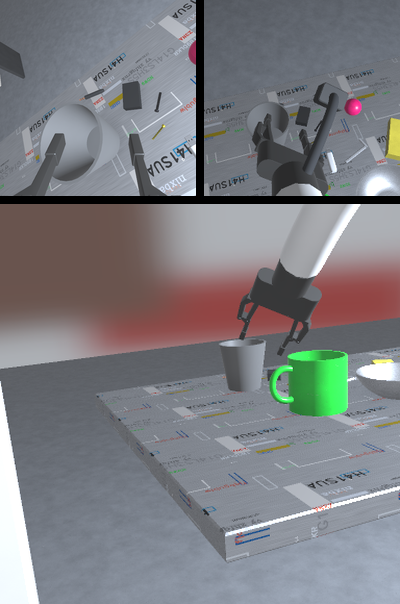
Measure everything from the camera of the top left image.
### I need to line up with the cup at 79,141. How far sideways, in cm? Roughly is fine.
For the cup at 79,141: 3 cm to the left.

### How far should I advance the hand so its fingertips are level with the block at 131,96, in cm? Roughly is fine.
Looks like 8 cm.

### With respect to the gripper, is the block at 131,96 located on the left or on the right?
That's right.

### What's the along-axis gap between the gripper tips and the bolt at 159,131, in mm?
Roughly 42 mm.

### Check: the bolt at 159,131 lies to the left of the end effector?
No.

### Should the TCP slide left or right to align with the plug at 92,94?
Should be left.

